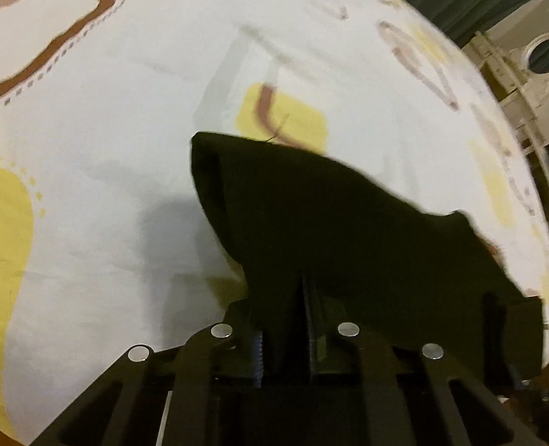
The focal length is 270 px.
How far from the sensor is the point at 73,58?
0.498 feet

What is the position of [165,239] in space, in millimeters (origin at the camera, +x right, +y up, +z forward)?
(-63, -10, 150)

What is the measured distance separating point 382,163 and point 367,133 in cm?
3.7

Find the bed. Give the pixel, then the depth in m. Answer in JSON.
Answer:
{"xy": [105, 90], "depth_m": 0.159}

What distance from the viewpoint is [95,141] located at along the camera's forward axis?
0.479ft

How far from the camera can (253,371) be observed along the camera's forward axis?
0.064 meters

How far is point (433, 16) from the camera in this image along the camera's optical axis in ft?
6.198

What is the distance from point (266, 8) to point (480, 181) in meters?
0.477

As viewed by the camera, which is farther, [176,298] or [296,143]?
[296,143]

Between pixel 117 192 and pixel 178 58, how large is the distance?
140 millimetres

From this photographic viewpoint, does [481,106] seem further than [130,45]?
Yes

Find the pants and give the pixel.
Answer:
[327, 223]

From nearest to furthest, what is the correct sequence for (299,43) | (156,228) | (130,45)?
1. (156,228)
2. (130,45)
3. (299,43)

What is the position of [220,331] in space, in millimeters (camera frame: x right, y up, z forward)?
(-17, -33, 78)

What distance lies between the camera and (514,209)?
1.584 feet

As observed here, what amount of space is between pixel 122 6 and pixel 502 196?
754mm

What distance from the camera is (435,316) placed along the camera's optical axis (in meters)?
0.181

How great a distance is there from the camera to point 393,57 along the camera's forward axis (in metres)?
0.425

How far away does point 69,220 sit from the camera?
124 millimetres
